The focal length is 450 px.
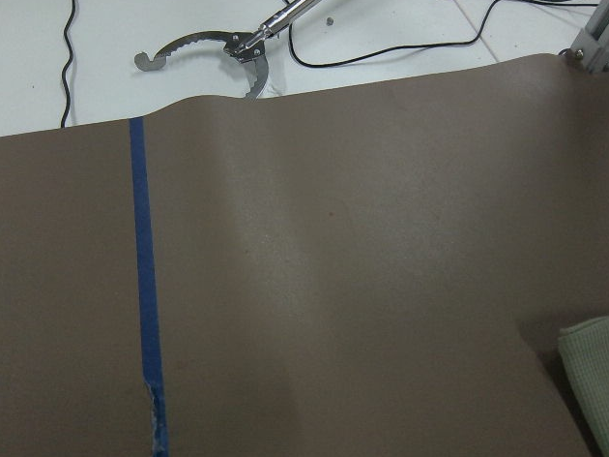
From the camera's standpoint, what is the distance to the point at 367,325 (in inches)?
10.21

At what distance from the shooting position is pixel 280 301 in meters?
0.266

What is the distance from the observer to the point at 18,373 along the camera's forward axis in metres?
0.242

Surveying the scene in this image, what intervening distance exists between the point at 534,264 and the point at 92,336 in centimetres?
26.8

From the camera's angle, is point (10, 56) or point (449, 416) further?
point (10, 56)

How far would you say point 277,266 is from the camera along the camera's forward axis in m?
0.278

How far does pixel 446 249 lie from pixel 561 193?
9.9 cm

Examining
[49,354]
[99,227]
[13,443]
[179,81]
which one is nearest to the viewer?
[13,443]

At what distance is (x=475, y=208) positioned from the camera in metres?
0.304

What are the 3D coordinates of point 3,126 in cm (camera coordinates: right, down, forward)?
(-31.9, -10.8, 47.4)

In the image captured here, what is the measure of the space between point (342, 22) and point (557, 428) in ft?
1.692

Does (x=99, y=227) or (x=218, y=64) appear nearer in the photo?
(x=99, y=227)

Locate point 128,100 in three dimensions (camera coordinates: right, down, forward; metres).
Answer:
(-0.196, -0.142, 0.499)

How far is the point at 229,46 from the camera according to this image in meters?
0.518

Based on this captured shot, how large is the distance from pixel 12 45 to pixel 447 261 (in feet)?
1.872

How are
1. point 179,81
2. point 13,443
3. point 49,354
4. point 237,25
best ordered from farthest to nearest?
1. point 237,25
2. point 179,81
3. point 49,354
4. point 13,443

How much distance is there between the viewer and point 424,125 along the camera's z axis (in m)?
0.344

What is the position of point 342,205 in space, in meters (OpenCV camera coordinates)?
(0.026, -0.015, 0.304)

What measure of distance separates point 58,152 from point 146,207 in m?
0.085

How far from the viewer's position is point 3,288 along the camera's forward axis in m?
0.267

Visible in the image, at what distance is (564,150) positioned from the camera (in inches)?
13.11

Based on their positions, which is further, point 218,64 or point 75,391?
point 218,64

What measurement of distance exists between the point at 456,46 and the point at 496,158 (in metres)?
0.300
